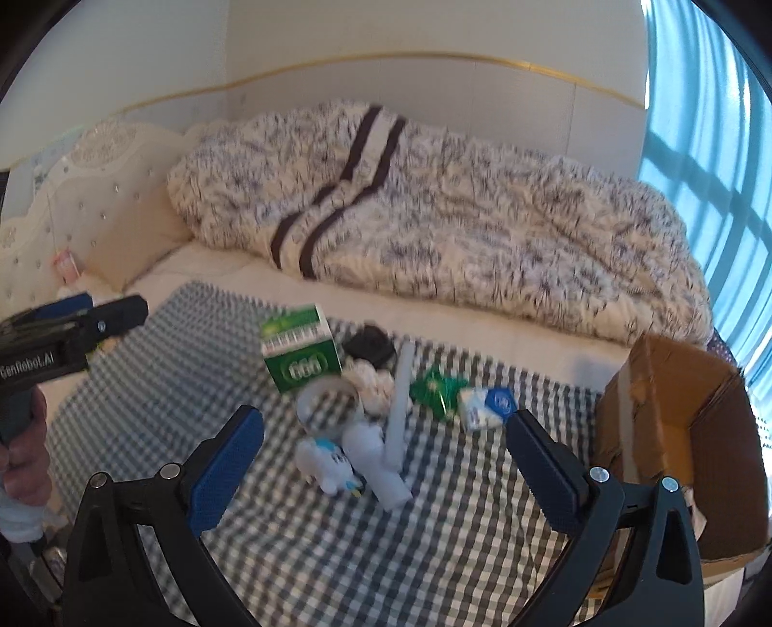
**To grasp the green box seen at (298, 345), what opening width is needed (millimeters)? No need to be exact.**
Something like 89 millimeters.

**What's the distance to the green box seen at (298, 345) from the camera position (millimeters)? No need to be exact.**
It's about 347 millimeters away.

